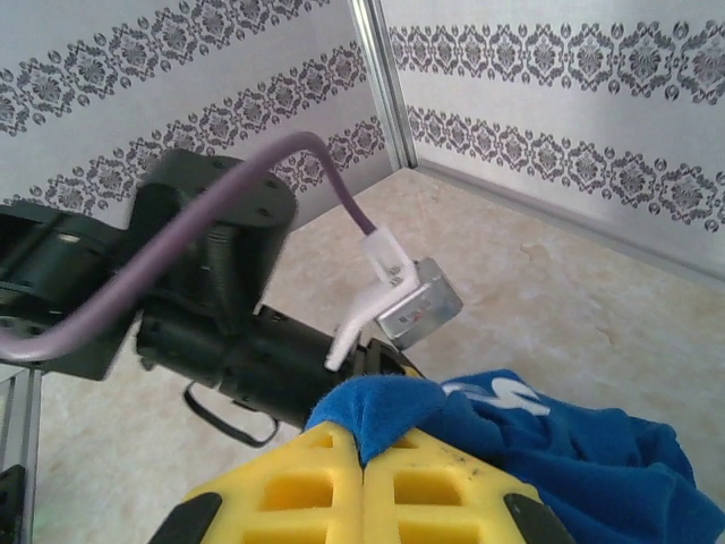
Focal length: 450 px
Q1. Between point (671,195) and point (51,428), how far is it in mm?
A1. 801 millimeters

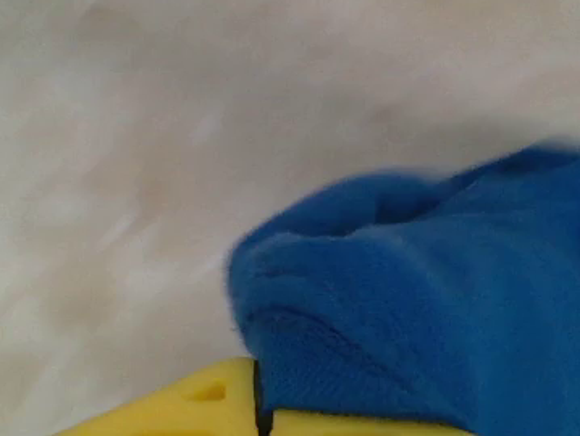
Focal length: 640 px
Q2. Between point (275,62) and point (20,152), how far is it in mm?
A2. 137 millimeters

